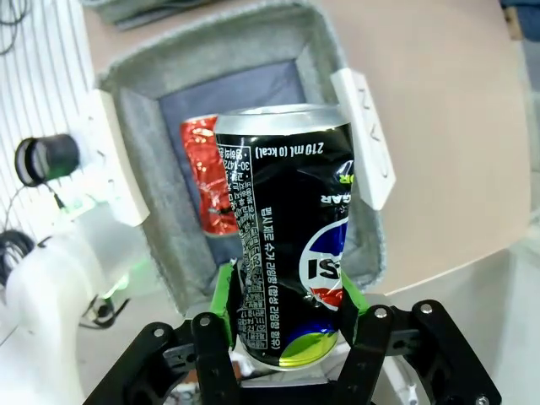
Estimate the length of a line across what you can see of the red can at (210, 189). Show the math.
True span ≈ 12.4 cm
Endpoints: (197, 117), (219, 236)
Apparent span = √((219 − 197)² + (236 − 117)²) = 121 px
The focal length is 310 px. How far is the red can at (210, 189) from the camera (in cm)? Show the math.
Depth = focal length × true span / apparent span = 310 × 12.4 / 121 = 31.8 cm
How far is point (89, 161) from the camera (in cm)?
47.4
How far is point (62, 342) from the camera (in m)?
0.261
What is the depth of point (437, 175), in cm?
37.0
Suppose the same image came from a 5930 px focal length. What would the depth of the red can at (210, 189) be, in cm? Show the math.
Depth = focal length × true span / apparent span = 5930 × 12.4 / 121 = 607.7 cm
